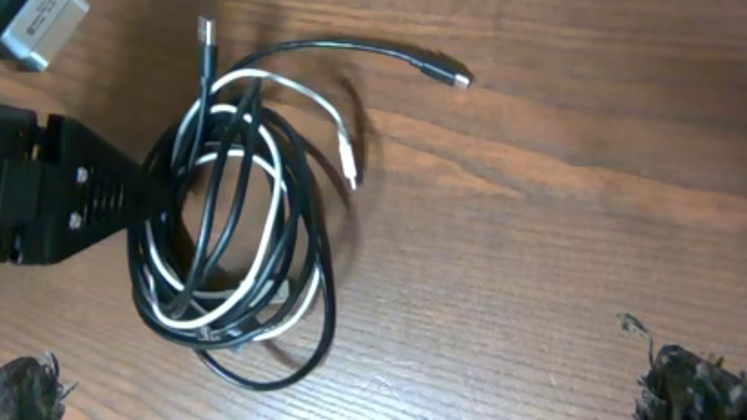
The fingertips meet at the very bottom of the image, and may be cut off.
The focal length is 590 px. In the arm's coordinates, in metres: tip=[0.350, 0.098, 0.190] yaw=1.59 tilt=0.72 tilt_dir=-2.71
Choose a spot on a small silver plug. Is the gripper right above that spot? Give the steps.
Small silver plug: pixel (452, 76)
Spot straight below the gripper: (478, 362)
Offset right in the image ~ -0.005 m
Offset up in the image ~ 0.141 m
Image right, in the arm's axes = (cos(yaw), sin(yaw)) = (cos(1.59), sin(1.59)) = (-0.019, 1.000)
Image up, in the arm's axes = (-sin(yaw), cos(yaw)) = (-1.000, -0.019)
Move = offset right * image right + offset up * image up = -0.005 * (-0.019, 1.000) + 0.141 * (-1.000, -0.019) = (-0.141, -0.008) m
Goal = tip + move = (0.350, 0.098) + (-0.141, -0.008) = (0.209, 0.090) m
Length of the move = sqrt((-0.141)**2 + (-0.008)**2) = 0.141 m
Lined up (within 0.02 m)? 0.141 >= 0.02, so no
